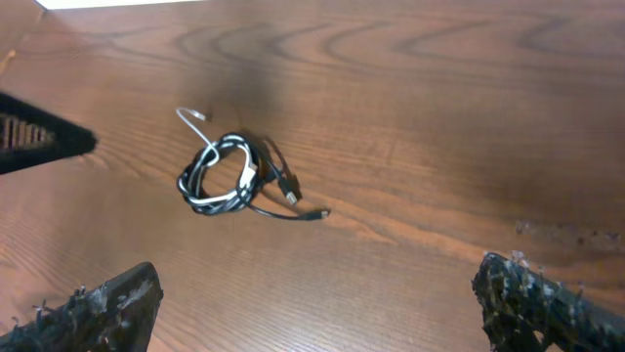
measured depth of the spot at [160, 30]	23.3 inches.
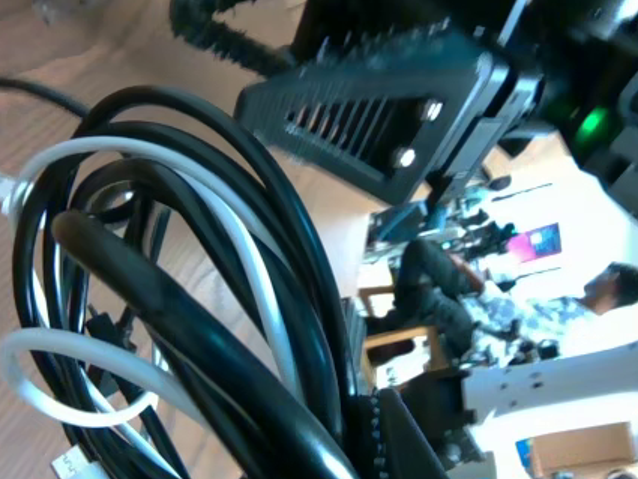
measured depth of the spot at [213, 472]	14.2 inches.
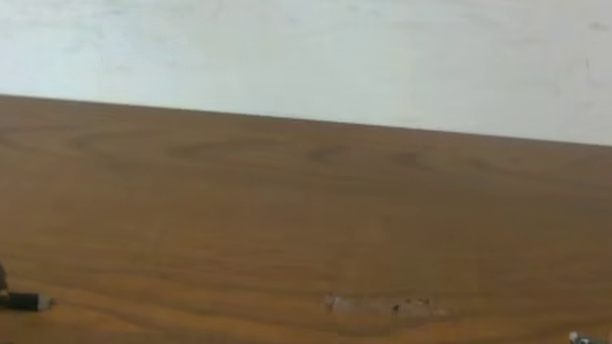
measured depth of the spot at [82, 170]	18.9 inches.
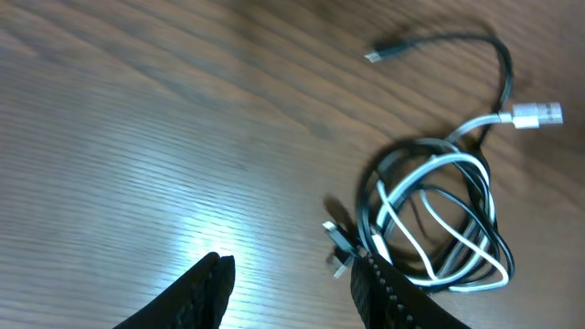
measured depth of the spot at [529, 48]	8.6 inches.
